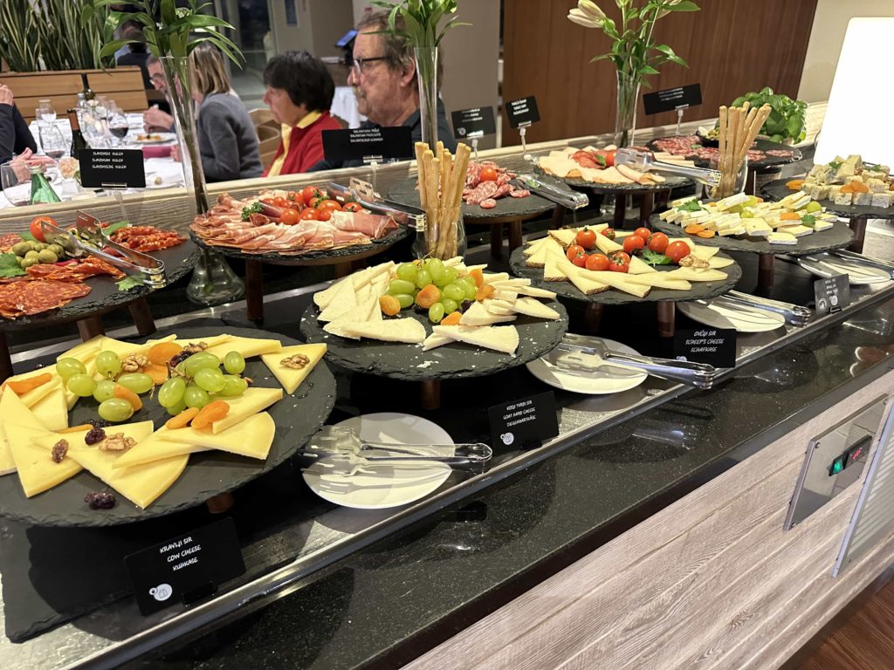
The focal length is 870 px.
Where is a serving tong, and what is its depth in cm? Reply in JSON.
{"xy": [355, 461], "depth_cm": 97.0}
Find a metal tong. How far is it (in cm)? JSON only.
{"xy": [601, 355], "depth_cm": 116.7}
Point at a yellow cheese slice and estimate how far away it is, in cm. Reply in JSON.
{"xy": [123, 478], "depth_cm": 82.3}
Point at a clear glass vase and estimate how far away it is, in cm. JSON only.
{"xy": [209, 262], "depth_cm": 139.2}
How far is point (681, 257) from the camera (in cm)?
123.9
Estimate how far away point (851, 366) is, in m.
1.269
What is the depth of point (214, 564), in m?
0.843
